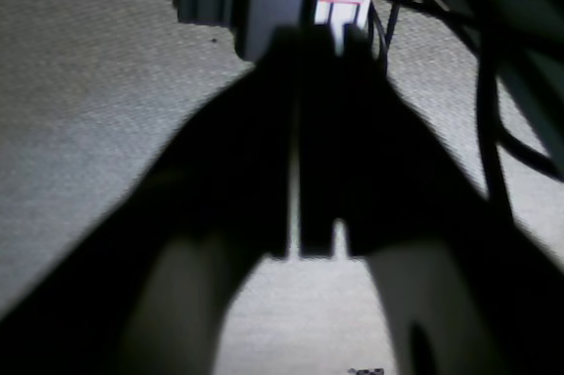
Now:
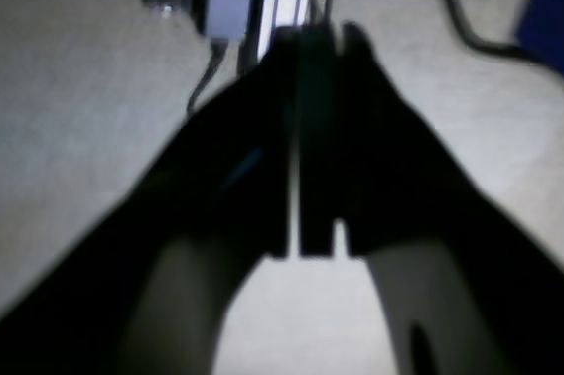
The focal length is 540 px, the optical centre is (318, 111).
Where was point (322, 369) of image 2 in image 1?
[360, 346]
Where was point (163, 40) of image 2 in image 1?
[201, 55]
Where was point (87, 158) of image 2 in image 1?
[124, 163]
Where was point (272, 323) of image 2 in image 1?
[311, 312]
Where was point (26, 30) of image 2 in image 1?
[54, 41]
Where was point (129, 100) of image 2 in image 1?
[165, 112]
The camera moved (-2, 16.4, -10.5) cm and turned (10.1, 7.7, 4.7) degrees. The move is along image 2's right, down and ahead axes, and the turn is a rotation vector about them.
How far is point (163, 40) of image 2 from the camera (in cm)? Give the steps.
Same point in image 1: (201, 55)
Lens distortion: small
With the camera's turn undone = (201, 55) rotated by (-10.1, -7.7, -4.7) degrees = (122, 163)
Disparity in y = 163 - 40 = 123 px
Pixels from centre = 163 - 111 = 52 px
Depth = (focal length · move down - pixels from centre · move ahead) / disparity = (540 · 16.4 - 52 · (-10.5)) / 123 = (8856 - (-546)) / 123 = 9402 / 123 = 76.4 cm
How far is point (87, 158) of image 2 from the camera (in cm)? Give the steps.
Same point in image 1: (124, 163)
Lens distortion: small
With the camera's turn undone = (124, 163) rotated by (-10.1, -7.7, -4.7) degrees = (38, 289)
Disparity in y = 289 - 158 = 131 px
Pixels from centre = 289 - 111 = 178 px
Depth = (focal length · move down - pixels from centre · move ahead) / disparity = (540 · 16.4 - 178 · (-10.5)) / 131 = (8856 - (-1869)) / 131 = 10725 / 131 = 81.9 cm
